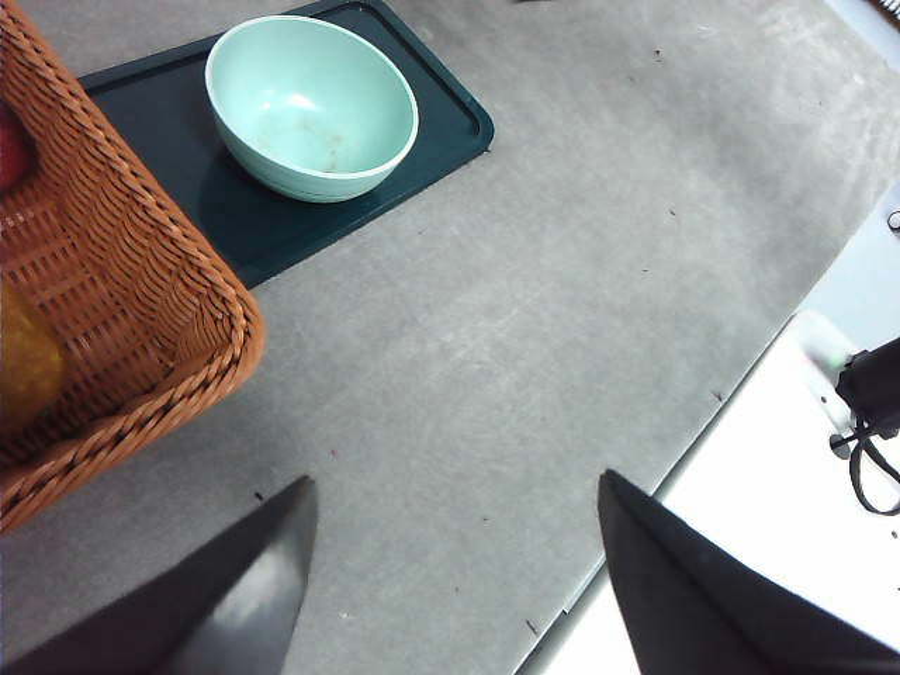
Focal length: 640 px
Calculate the end-effector-frame translation, excluding approach, that aligns the gripper with the bowl seen at column 317, row 113.
Answer: 3.8 inches left, then 2.4 inches up
How far in the gripper's pointing direction does the bowl seen at column 317, row 113 lie beyond the fingertips?
Answer: 13.9 inches
